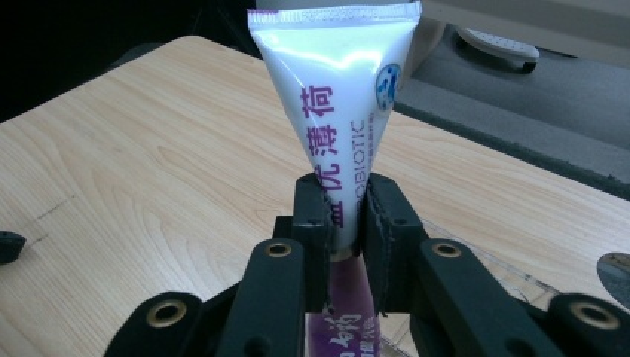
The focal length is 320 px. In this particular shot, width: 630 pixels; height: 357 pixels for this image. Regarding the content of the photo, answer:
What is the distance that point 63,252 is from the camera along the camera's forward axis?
0.237m

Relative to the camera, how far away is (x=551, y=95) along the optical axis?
4.477 ft

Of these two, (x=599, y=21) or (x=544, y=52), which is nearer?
(x=599, y=21)

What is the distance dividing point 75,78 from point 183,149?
1.307 meters

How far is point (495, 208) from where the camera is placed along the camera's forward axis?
10.63 inches

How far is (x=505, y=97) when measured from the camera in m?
1.349

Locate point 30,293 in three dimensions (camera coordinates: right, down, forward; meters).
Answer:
(-0.192, 0.078, 0.217)

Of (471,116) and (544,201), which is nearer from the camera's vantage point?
(544,201)

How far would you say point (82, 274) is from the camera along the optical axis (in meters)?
0.226

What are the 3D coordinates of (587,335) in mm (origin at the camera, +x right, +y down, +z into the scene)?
(43, 25, 50)

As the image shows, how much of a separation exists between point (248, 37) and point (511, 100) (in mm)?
1111

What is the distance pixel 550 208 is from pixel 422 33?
4.177 feet

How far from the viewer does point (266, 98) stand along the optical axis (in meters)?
0.366

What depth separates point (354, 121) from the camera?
8.1 centimetres

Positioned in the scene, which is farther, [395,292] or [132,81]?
[132,81]

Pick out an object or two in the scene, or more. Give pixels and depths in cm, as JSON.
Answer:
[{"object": "white tube", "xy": [335, 112], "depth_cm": 8.0}]

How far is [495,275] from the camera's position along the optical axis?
231mm

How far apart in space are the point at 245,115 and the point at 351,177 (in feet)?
0.912
